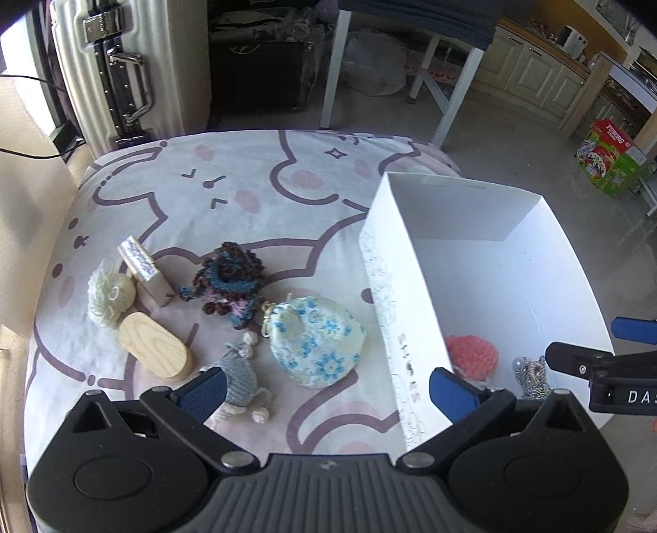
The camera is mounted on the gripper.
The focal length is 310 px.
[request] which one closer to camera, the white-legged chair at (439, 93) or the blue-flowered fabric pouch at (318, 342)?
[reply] blue-flowered fabric pouch
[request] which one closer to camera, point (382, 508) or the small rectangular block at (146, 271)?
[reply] point (382, 508)
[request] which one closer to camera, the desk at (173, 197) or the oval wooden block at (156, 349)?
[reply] oval wooden block
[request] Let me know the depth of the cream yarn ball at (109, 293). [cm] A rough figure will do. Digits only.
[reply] 27
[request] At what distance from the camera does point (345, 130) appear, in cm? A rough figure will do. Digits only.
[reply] 81
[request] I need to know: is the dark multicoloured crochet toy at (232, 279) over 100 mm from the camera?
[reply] yes
